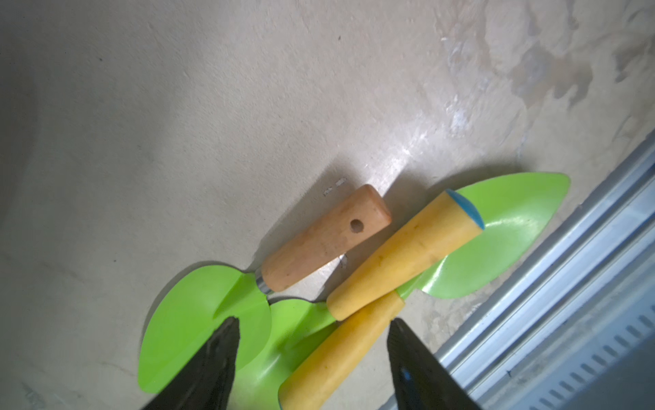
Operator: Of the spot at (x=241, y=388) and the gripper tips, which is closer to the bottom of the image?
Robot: the spot at (x=241, y=388)
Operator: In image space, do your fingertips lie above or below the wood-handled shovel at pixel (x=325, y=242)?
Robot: below
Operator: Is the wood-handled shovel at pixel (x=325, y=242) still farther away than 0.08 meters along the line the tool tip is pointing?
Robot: no
